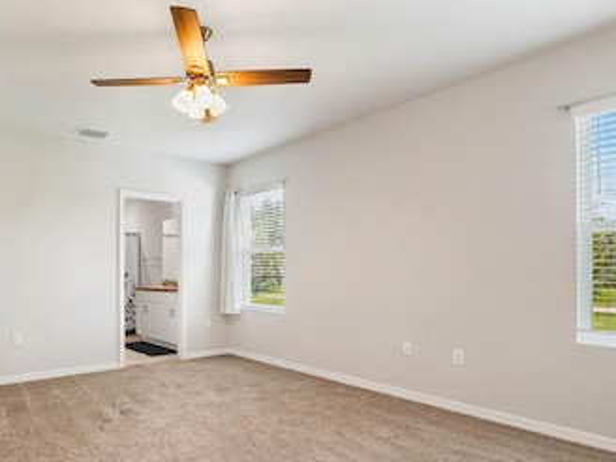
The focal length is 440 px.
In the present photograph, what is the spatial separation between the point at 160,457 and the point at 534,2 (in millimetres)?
3363

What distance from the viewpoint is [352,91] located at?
3902mm

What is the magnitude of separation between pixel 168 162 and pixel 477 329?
152 inches

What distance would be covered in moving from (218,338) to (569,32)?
4.61 m

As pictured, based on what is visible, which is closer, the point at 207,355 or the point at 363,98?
the point at 363,98

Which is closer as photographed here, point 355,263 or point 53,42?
point 53,42

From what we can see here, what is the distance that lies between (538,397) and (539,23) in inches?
94.6

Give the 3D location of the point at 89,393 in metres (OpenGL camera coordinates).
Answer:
(-2.03, -1.50, -3.65)

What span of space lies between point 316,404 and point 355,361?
842mm

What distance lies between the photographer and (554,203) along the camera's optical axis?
339 centimetres

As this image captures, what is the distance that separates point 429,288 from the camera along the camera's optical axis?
3978 mm

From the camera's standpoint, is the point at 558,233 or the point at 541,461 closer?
the point at 541,461

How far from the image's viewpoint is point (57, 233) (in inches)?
171

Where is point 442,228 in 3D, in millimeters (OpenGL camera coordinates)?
(1024, -12, -3939)

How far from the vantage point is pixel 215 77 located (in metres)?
2.53

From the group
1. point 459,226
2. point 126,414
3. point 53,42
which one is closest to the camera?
point 53,42

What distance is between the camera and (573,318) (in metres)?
3.25

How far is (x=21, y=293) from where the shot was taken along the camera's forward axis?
158 inches

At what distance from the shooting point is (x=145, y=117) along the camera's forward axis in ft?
13.4

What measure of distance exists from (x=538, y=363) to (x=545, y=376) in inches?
3.7

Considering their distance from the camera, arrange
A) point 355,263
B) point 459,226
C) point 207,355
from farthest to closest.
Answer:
point 207,355 → point 355,263 → point 459,226

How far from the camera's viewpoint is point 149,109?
3.89m

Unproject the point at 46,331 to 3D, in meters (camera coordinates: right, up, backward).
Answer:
(-2.77, -1.06, -4.15)
